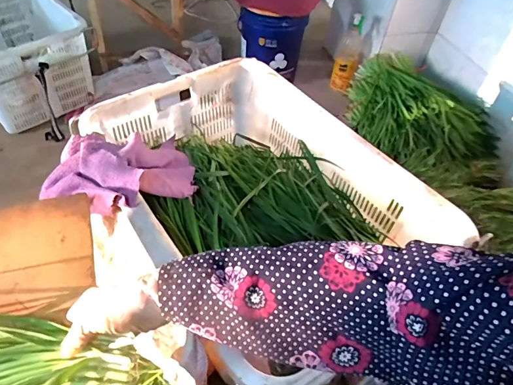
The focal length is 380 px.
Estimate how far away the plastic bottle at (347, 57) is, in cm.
164.7
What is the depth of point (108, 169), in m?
0.667
